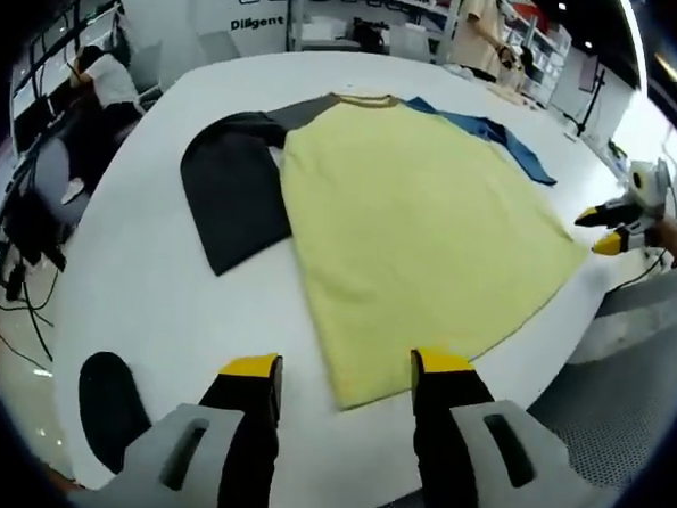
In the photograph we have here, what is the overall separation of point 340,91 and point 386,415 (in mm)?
509

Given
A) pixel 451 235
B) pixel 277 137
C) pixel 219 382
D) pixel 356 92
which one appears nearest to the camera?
pixel 219 382

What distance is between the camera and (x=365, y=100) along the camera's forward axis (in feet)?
1.21

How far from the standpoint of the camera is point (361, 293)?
0.543ft

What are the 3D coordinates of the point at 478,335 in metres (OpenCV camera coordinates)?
(0.104, 0.062, 0.152)

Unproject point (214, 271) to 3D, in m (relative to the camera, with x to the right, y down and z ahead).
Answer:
(-0.094, 0.014, 0.166)

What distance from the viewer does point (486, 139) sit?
0.34 meters

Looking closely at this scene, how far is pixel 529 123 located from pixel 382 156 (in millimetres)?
791

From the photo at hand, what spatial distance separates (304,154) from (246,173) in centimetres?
6.8

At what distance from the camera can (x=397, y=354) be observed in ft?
0.47

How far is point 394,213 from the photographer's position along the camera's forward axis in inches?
8.29

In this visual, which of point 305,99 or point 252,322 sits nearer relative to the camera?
point 252,322

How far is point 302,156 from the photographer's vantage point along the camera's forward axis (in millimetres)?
248

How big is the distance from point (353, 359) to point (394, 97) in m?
0.47

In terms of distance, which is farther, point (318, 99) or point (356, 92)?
point (356, 92)

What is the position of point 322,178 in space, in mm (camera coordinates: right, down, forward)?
(-16, -74, 229)

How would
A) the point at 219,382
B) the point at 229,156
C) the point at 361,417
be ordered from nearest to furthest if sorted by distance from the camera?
the point at 219,382
the point at 361,417
the point at 229,156

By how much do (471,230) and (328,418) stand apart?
20.3 cm

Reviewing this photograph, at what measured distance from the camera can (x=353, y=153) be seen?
260 mm

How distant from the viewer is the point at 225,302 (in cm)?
15.5

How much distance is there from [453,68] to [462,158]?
101.2 cm

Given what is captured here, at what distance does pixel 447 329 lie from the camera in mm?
154

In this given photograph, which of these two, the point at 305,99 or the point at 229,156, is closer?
the point at 229,156
